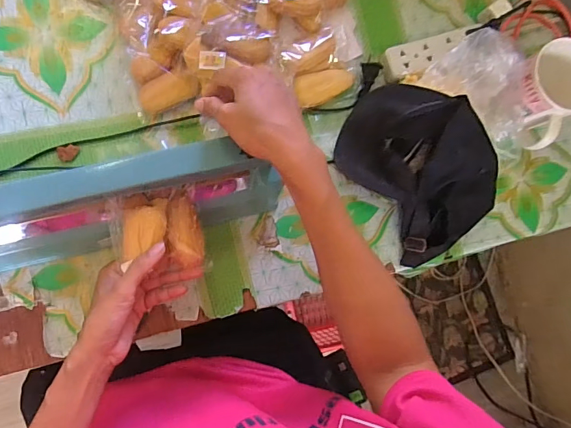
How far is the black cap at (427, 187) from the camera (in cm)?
52.7
